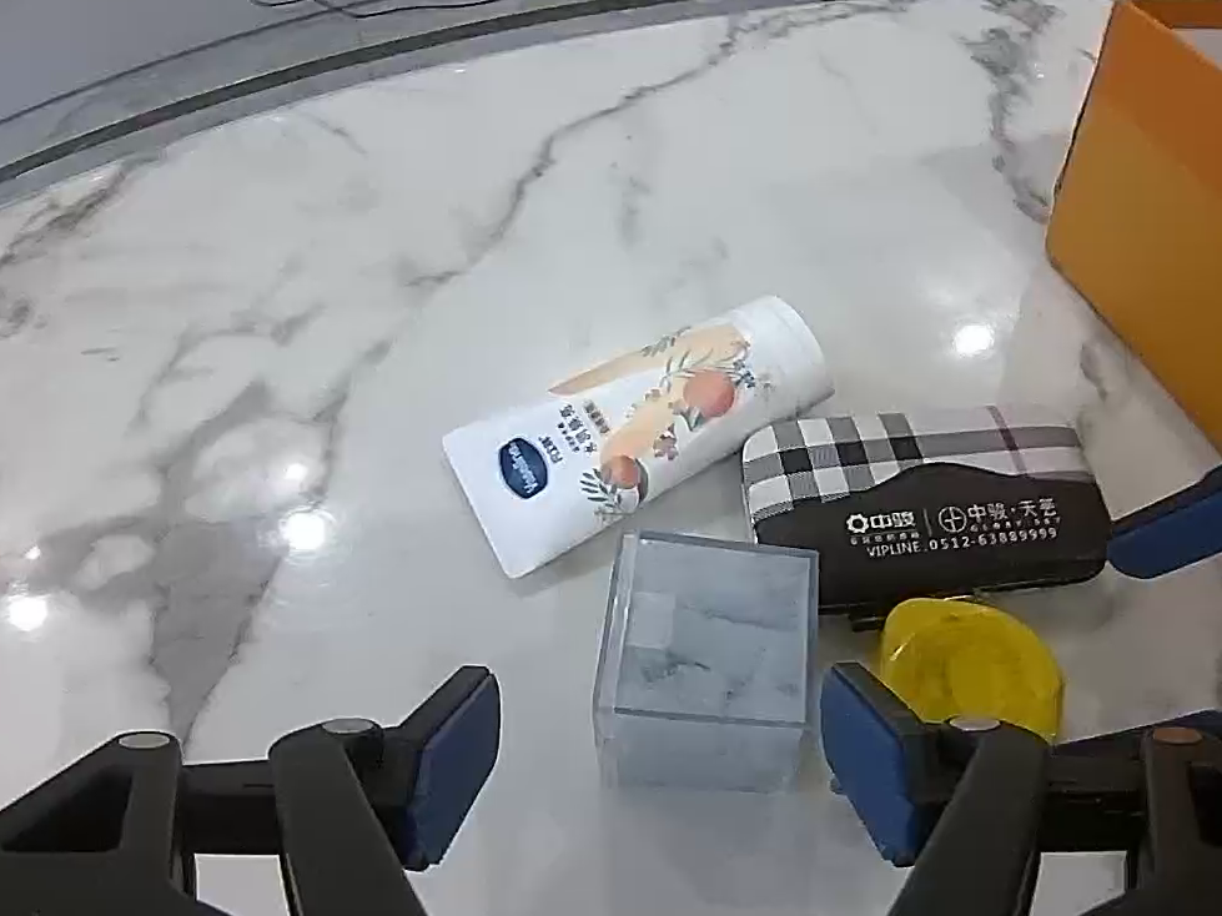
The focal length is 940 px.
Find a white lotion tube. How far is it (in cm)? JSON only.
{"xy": [547, 472], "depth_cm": 27.3}
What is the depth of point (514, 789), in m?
0.23
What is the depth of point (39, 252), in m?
0.37
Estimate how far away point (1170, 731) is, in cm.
9.4
